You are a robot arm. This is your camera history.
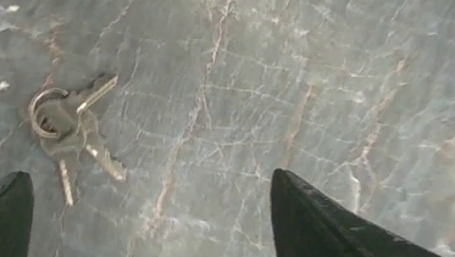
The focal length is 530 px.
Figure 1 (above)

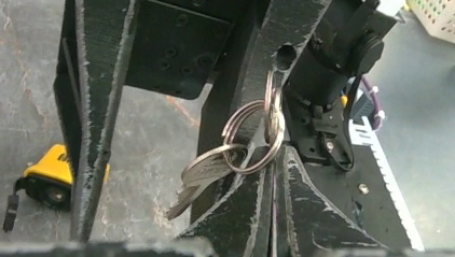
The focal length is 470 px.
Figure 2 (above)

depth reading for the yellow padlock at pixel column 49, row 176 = 33.3 cm.
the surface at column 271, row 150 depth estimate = 12.5 cm.
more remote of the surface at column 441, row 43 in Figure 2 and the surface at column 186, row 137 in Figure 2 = The surface at column 441, row 43 in Figure 2.
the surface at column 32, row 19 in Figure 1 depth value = 20.4 cm.
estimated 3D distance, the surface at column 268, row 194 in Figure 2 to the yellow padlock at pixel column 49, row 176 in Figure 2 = 26.3 cm.
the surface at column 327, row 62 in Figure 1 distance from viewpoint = 24.5 cm.
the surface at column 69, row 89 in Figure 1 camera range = 21.4 cm.
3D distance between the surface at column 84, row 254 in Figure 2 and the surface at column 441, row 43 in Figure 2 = 85.2 cm.
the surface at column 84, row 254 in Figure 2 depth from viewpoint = 3.6 cm.
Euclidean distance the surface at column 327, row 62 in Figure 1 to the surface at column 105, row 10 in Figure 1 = 10.2 cm.
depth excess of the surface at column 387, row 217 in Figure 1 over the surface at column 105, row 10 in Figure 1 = 5.9 cm.
